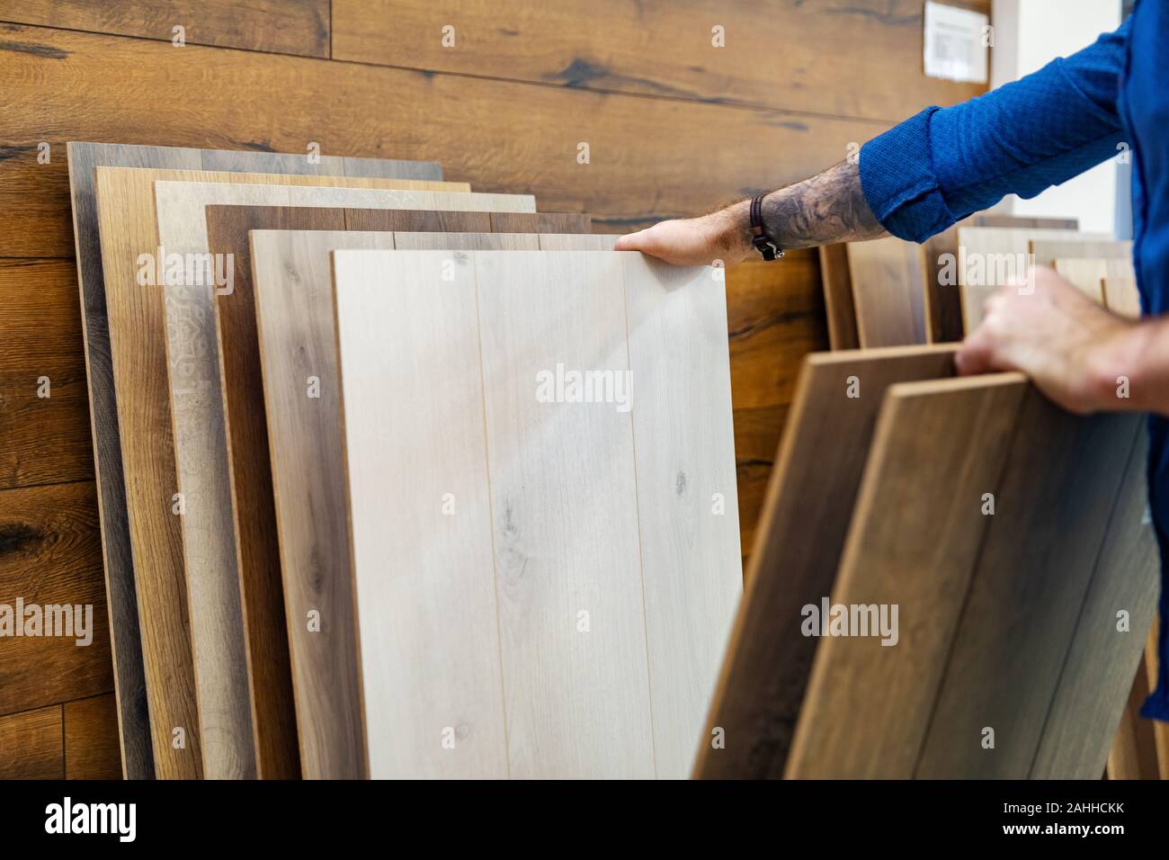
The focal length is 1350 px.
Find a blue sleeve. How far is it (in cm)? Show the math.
Position in the image: (996, 142)
Edge pixels: (870, 205), (1122, 71)
Size in the image = sqrt((1122 - 870)^2 + (205 - 71)^2) = 285 px
Real size: about 31.1 cm
Distance = focal length * real size / size in the image = 1350 * 31.1 / 285 = 147.3 cm
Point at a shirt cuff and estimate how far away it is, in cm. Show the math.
Position in the image: (905, 182)
Edge pixels: (895, 127), (916, 241)
Size in the image = sqrt((916 - 895)^2 + (241 - 127)^2) = 116 px
Real size: about 13.2 cm
Distance = focal length * real size / size in the image = 1350 * 13.2 / 116 = 153.6 cm
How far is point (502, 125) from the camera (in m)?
1.951
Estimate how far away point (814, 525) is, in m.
1.056
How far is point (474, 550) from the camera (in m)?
1.392
